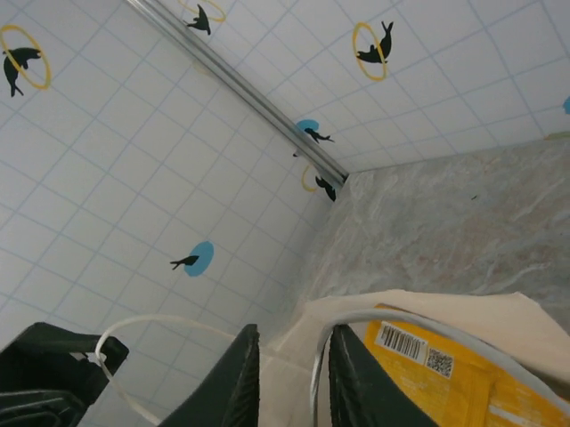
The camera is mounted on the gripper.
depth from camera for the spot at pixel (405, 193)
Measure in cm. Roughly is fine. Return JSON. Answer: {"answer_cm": 67}
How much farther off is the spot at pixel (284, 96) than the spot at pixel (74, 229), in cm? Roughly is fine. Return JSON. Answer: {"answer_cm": 12}
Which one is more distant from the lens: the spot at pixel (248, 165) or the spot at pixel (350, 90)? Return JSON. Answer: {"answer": "spot at pixel (248, 165)"}
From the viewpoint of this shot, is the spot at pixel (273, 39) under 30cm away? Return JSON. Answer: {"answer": false}
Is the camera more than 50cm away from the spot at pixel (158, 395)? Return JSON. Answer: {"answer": true}
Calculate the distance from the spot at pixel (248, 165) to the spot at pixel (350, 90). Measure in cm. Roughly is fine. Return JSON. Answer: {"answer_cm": 30}
